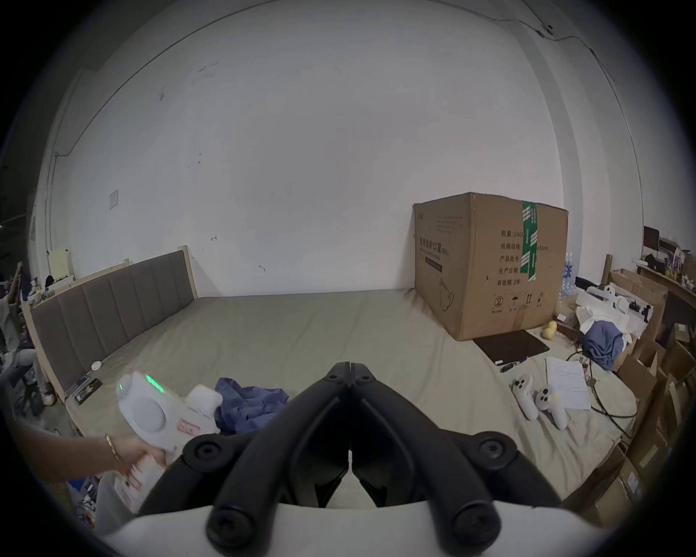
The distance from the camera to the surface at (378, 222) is 43.3 inches.
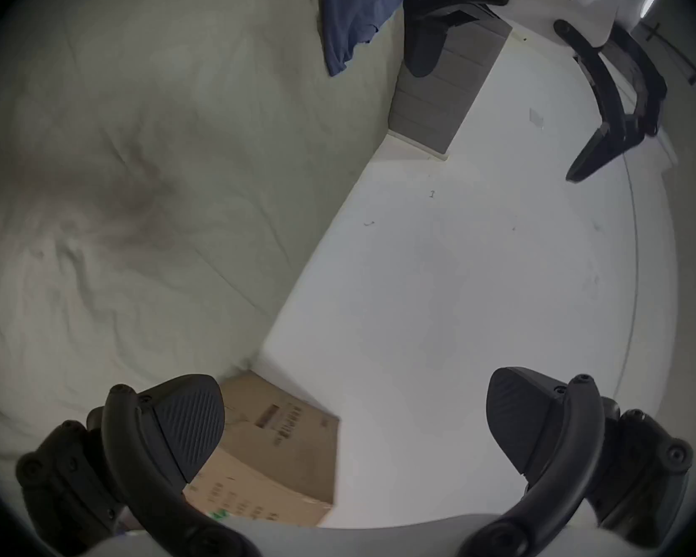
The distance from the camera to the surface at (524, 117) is 54.0 inches.
